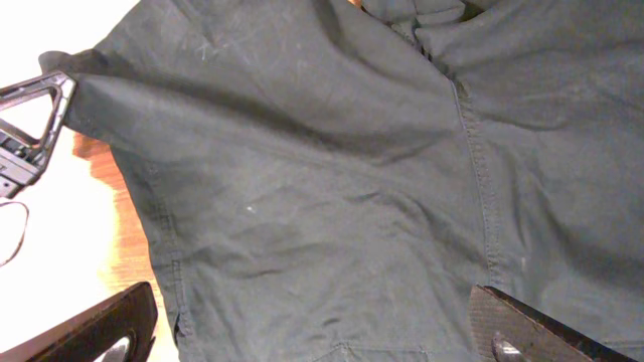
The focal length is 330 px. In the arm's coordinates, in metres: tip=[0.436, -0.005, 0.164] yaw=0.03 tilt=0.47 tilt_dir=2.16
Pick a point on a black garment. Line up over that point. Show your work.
Black garment: at (363, 175)
Going straight down, the gripper lands at: (375, 216)
Gap right in the image ≈ -0.010 m
Gap up in the image ≈ 0.032 m
Image right, in the arm's axes = (cos(yaw), sin(yaw)) = (cos(0.03), sin(0.03)) = (1.000, 0.030)
Image up, in the arm's axes = (-sin(yaw), cos(yaw)) = (-0.030, 1.000)
Move = gap right × image right + gap up × image up = -0.010 × (1.000, 0.030) + 0.032 × (-0.030, 1.000) = (-0.011, 0.032) m
Goal = tip + move = (0.436, -0.005) + (-0.011, 0.032) = (0.425, 0.027) m
Distance to move = √((-0.011)² + 0.032²) = 0.034 m
Lined up already (within 0.02 m)? 0.034 ≥ 0.02, so no
